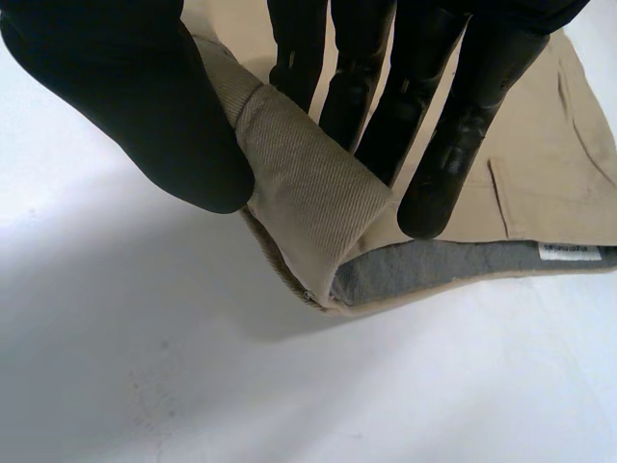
excess range of the small white label at (570, 254) relative to the point at (100, 393) = 0.136 m
range the small white label at (570, 254) to the point at (100, 393) = 0.307 m
further back: the point at (509, 274) or the point at (334, 442) = the point at (509, 274)
the point at (431, 368) ↔ the point at (612, 294) distance = 0.189 m
range to the point at (612, 294) = 0.285 m
depth reading for the point at (431, 368) = 0.199 m
the point at (334, 442) / the point at (357, 270) distance = 0.080 m
